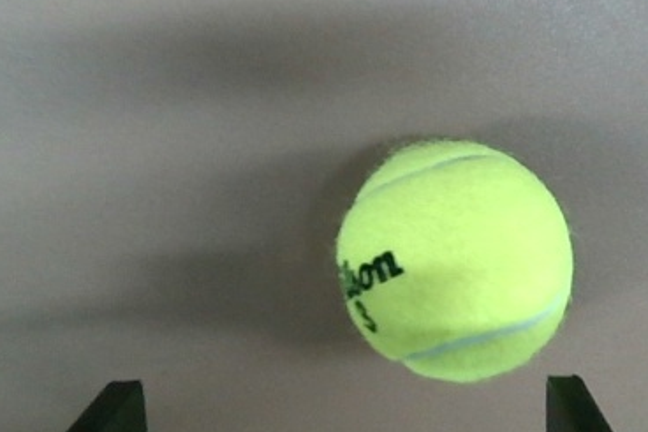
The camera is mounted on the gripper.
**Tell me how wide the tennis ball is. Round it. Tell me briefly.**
Looks like 6 centimetres.

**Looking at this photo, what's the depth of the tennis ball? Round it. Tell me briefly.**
That's 17 centimetres.

